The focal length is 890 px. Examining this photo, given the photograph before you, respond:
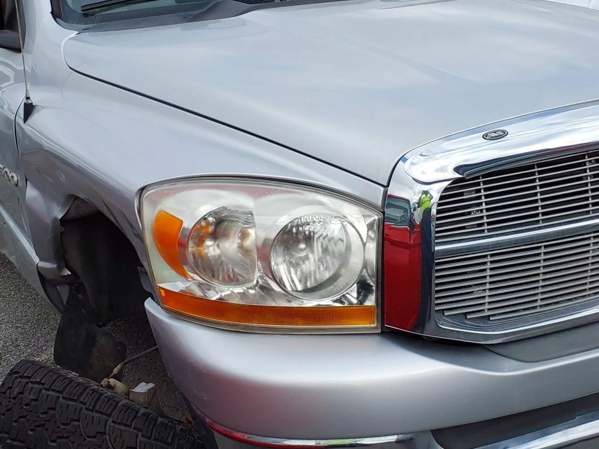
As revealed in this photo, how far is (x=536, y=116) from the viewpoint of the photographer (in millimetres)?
1739

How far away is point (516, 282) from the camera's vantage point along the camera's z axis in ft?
5.75

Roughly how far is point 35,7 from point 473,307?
165 cm

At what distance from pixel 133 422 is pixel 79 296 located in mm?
581

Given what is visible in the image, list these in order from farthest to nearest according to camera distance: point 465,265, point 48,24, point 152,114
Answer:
point 48,24
point 152,114
point 465,265

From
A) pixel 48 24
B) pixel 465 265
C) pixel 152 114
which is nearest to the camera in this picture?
pixel 465 265

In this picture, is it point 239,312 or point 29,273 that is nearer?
point 239,312

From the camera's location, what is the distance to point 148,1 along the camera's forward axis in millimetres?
2652

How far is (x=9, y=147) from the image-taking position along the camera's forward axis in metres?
2.65

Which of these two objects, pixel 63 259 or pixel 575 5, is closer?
pixel 63 259

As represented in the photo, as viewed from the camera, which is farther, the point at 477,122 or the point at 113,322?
the point at 113,322

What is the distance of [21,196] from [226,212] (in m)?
1.09

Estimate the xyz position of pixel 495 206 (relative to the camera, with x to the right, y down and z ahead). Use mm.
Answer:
(375, -35, 1696)

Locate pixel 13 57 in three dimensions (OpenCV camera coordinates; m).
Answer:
(-0.86, -0.50, 2.69)

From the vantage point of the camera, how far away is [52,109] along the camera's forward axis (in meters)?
2.36

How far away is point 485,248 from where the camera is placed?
1697mm

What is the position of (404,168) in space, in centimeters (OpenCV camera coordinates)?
(20, -10, 164)

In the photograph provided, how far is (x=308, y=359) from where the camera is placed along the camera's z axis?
166 centimetres

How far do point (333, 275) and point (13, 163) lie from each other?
1325 mm

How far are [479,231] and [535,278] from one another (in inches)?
6.8

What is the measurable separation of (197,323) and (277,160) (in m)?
0.35

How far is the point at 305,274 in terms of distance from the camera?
171 cm

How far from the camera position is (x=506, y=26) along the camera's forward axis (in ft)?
7.74
